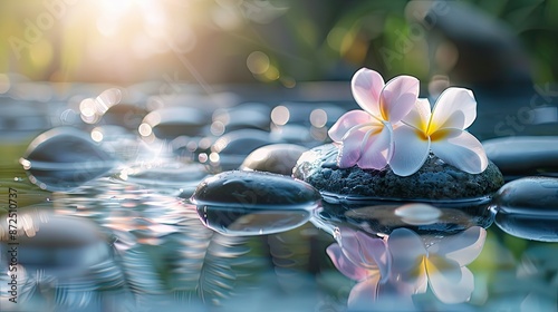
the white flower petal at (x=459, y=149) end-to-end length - 1.7 inches
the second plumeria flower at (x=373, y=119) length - 2.9 inches
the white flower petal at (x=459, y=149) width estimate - 1.0 inches
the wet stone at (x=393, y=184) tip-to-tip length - 5.8 inches
